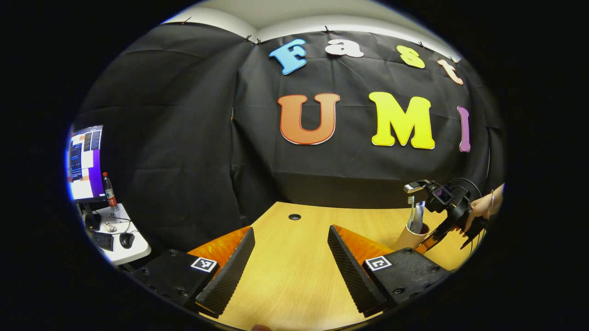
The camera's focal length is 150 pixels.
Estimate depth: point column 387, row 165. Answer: Approximately 58 cm.
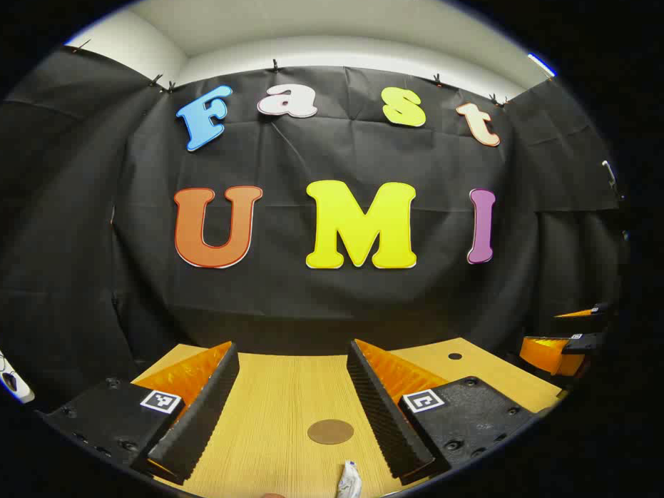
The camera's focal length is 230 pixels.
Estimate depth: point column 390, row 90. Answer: Approximately 72 cm.
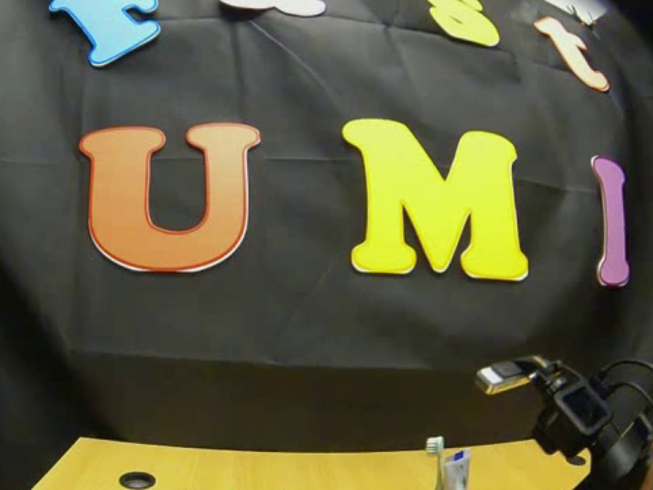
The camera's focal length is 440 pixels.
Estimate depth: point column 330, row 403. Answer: Approximately 70 cm.
